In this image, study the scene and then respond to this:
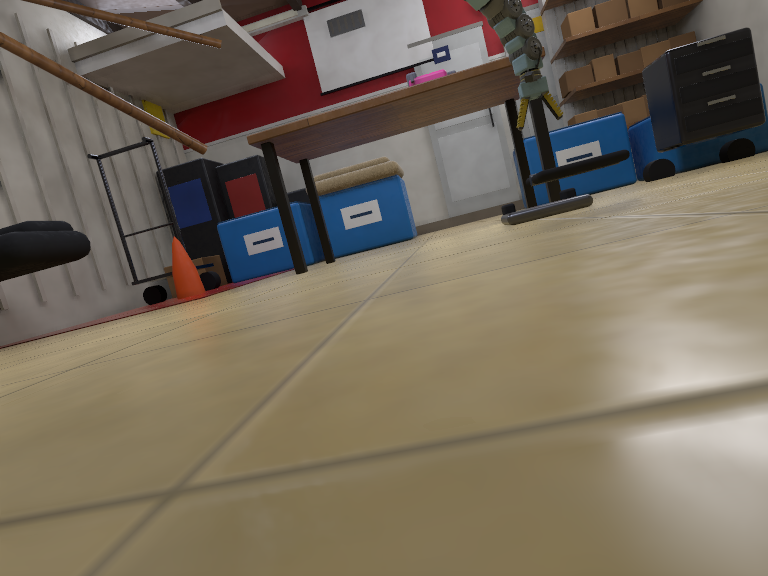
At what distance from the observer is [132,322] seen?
6.374 ft

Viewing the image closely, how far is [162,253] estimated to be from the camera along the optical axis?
5260 mm

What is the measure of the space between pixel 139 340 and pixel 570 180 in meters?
3.844

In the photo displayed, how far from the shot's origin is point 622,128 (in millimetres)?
3930

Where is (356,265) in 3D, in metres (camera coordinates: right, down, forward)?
(-0.112, -0.092, 1.932)

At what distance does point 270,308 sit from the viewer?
953 mm

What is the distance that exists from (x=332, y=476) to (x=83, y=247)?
123.48 inches

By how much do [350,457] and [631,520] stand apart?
0.342ft

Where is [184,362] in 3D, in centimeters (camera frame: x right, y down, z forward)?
(-22.7, 8.5, 53.8)

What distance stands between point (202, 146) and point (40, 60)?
1299mm

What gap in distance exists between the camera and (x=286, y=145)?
2.799m

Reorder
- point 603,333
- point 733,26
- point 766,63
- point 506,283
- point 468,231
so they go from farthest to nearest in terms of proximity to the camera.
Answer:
point 733,26, point 766,63, point 468,231, point 506,283, point 603,333

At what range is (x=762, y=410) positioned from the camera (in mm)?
147

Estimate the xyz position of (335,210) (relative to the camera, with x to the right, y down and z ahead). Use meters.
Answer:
(-0.454, -0.726, 4.430)

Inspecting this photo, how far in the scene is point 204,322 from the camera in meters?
1.023

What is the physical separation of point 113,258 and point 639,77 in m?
5.651

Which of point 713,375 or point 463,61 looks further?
point 463,61

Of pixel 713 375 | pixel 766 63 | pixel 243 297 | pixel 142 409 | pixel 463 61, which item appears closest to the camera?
pixel 713 375

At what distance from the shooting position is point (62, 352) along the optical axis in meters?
1.218

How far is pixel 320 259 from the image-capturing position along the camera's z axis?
4648mm

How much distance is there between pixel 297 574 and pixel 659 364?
16.5cm

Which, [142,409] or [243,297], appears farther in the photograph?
[243,297]

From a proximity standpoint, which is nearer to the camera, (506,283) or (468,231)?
(506,283)
